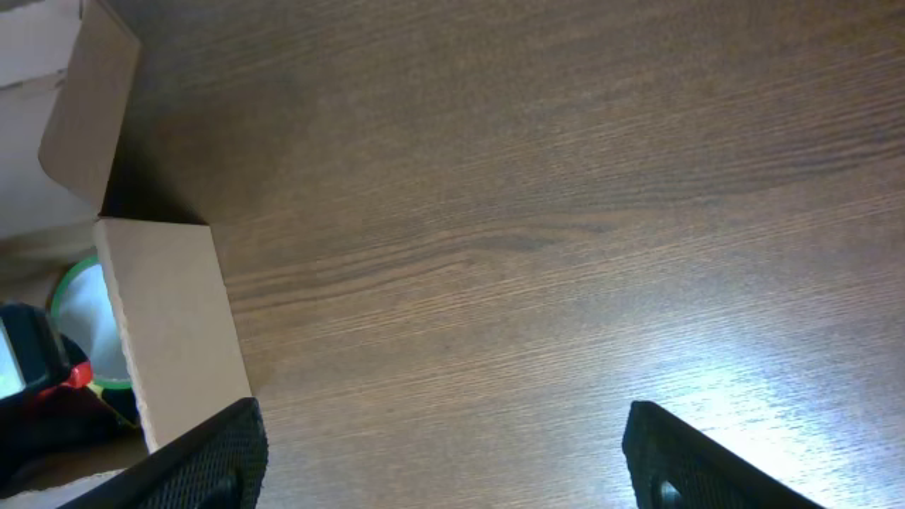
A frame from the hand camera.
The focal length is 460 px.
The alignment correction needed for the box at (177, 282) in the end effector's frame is 7 inches left and 3 inches down.
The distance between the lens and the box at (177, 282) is 12 inches.
